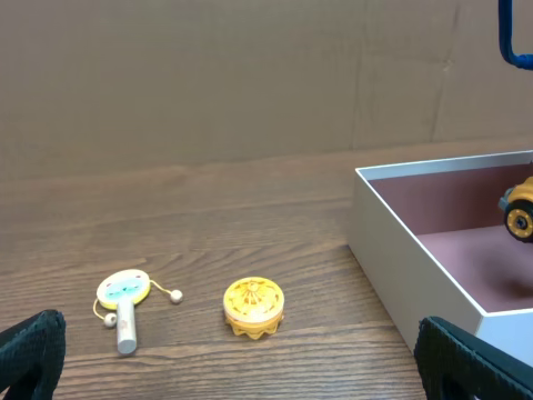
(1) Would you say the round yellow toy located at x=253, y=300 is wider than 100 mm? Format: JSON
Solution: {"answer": false}
